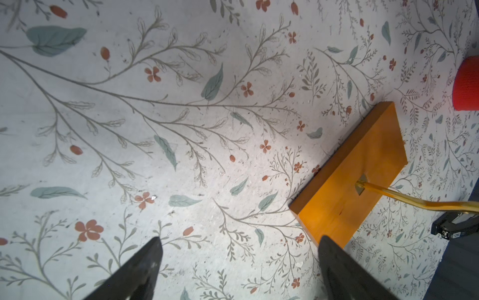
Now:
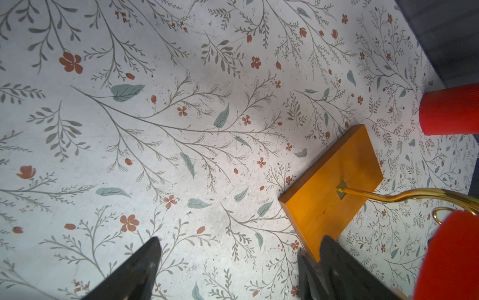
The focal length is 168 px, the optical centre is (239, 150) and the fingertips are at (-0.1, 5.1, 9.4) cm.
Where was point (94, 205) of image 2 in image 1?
[32, 211]
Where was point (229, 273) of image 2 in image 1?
[224, 274]
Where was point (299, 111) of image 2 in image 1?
[318, 78]
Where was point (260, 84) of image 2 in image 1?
[267, 37]
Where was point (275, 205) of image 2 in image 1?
[279, 197]
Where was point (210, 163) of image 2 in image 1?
[198, 149]
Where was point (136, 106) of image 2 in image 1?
[76, 64]
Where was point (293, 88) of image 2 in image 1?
[312, 45]
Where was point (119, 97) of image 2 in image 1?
[44, 48]
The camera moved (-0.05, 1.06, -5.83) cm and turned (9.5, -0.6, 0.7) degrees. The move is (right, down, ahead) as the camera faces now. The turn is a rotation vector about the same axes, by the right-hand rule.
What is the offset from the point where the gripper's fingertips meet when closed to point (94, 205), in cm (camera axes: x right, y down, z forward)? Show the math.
Match in image 1: (32, 211)
Lens distortion: small
Without the rotation = (32, 211) rotated by (-9.5, 0.6, -0.7) degrees = (21, 247)
Shift in x = 21 - 94 = -73 px
Pixels from centre = 21 - 239 = -218 px
Depth = (focal length * move right - pixels from centre * move ahead) / shift = (168 * (-0.05) - (-218) * (-5.83)) / (-73) = (-8.4 - 1270.94) / (-73) = -1279.34 / (-73) = 17.5 cm
Right of the camera ~ -15.2 cm
Down from the camera ~ 5.4 cm
From the fingertips = (right, down, depth) - fingertips = (-15.2, 5.4, 17.5) - (-0.1, 5.1, 9.4) = (-15.1, 0.3, 8.1) cm
Between the fingers? no
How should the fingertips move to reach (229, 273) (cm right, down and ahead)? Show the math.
Match in image 1: (224, 274)
Lens distortion: small
Without the rotation = (224, 274) rotated by (-9.5, 0.6, -0.7) degrees = (226, 324)
Shift in y = 324 - 273 = 51 px
Pixels from centre = 324 - 150 = 174 px
Depth = (focal length * move down - pixels from centre * move ahead) / shift = (168 * 1.06 - 174 * (-5.83)) / 51 = (178.08 - (-1014.42)) / 51 = 1192.5 / 51 = 23.4 cm
Right of the camera ~ -1.4 cm
Down from the camera ~ 16.1 cm
From the fingertips = (right, down, depth) - fingertips = (-1.4, 16.1, 23.4) - (-0.1, 5.1, 9.4) = (-1.3, 11.0, 14.0) cm
Between the fingers? no
